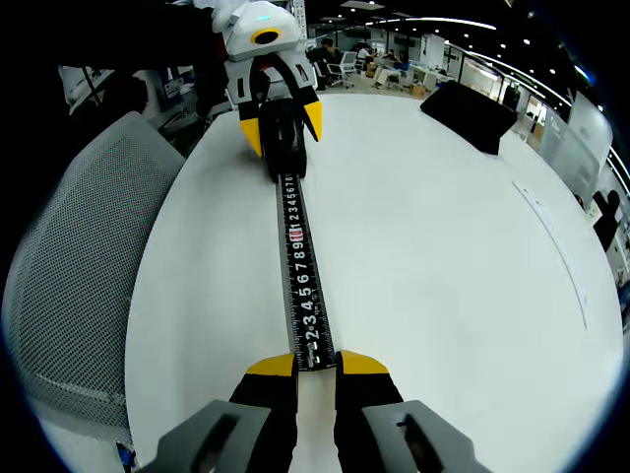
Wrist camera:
Depth to the tape measure near (313, 347), please. In cm, please. Number only.
11
